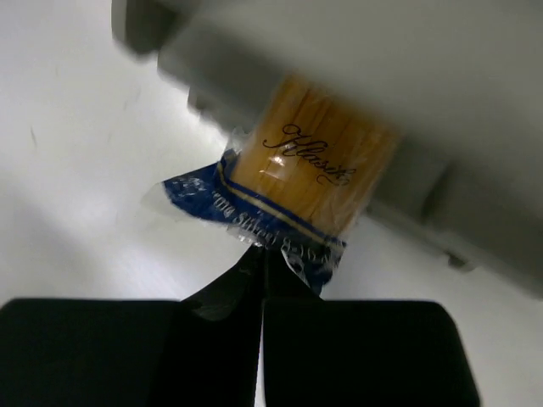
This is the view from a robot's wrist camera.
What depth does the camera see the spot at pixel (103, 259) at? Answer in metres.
The camera sees the spot at pixel (103, 259) at a depth of 0.281 m.
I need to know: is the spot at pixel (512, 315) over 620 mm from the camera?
no
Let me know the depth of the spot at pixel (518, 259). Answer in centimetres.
From the lens, the spot at pixel (518, 259) is about 14.5 cm away.
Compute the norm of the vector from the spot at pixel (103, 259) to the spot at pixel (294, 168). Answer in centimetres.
Going straight from the spot at pixel (103, 259) to the spot at pixel (294, 168) covers 22.9 cm.
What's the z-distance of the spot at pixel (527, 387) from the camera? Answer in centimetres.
The z-distance from the camera to the spot at pixel (527, 387) is 26.4 cm.
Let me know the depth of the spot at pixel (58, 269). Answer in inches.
The distance from the camera to the spot at pixel (58, 269) is 11.1 in.
